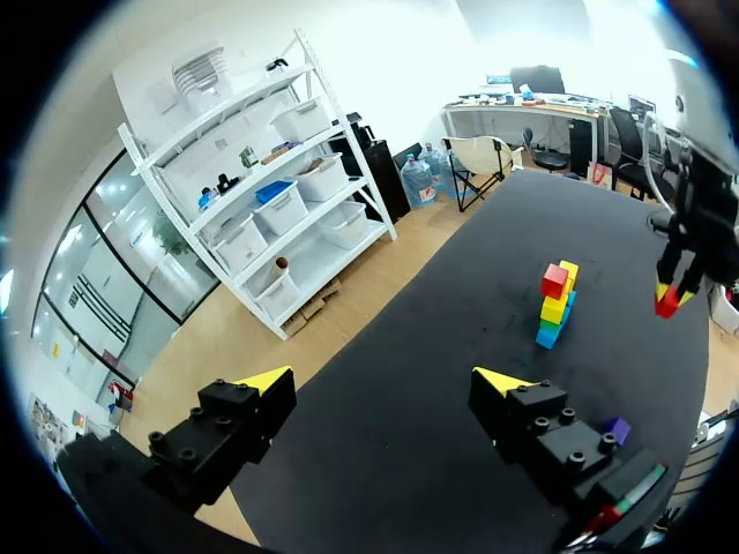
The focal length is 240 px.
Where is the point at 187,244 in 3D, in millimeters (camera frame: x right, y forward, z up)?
(-2282, 2184, 451)

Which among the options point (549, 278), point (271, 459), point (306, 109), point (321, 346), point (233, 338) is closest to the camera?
point (549, 278)

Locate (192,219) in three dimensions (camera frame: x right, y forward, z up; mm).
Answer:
(-1246, 1214, 413)

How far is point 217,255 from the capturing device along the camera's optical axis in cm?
109.8

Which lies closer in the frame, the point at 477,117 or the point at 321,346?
the point at 321,346

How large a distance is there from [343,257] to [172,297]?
7.848 feet

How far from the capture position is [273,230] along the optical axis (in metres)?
1.289

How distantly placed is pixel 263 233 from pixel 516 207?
4.356 ft

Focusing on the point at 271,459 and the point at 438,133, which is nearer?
the point at 271,459

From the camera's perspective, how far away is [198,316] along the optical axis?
2208 millimetres

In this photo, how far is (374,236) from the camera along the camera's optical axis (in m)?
1.741

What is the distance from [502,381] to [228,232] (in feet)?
4.573

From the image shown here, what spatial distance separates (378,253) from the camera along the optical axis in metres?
1.820

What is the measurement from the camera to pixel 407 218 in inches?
79.60

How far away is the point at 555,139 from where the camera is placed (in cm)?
189.0

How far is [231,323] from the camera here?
6.142 feet

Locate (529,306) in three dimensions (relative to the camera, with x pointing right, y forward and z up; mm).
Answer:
(251, 355, -41)

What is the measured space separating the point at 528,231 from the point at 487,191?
5.551ft

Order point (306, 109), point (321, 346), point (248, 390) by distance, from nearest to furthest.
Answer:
1. point (248, 390)
2. point (306, 109)
3. point (321, 346)

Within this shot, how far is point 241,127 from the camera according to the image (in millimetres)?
1201

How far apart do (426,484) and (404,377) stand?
0.171 metres

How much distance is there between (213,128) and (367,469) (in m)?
1.862

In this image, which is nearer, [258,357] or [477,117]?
[258,357]
